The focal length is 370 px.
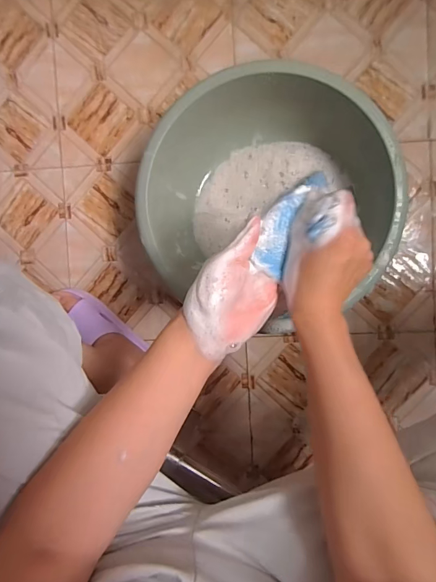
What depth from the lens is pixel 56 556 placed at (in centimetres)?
26.2

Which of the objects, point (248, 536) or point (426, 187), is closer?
point (248, 536)

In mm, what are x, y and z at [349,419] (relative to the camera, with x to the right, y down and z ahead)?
(110, 107, 308)

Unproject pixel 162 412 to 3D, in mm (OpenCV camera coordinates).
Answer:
(-47, 103, 313)

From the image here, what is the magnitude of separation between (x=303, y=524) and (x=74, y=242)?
52.7cm

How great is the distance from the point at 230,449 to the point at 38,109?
656 mm

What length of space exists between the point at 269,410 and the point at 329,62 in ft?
1.84

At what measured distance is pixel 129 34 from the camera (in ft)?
1.94

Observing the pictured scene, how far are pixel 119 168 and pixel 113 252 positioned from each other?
0.14 metres

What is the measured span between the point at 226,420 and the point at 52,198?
0.47 meters

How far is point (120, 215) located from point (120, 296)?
13.7cm

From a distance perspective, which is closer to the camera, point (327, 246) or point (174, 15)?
point (327, 246)

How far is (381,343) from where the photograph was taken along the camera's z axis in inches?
23.25

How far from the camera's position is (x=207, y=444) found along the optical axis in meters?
0.63

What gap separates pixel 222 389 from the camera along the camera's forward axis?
24.18 inches

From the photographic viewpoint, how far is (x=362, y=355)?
1.958 ft

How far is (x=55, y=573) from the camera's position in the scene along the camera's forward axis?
0.26 meters

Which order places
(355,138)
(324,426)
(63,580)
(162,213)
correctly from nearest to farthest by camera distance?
(63,580)
(324,426)
(162,213)
(355,138)

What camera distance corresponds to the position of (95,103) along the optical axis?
608 mm

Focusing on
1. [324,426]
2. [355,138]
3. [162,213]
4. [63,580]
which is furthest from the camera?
[355,138]

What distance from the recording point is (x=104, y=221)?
2.042 ft

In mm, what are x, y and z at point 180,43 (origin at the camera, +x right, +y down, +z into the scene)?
(-61, -397, 586)
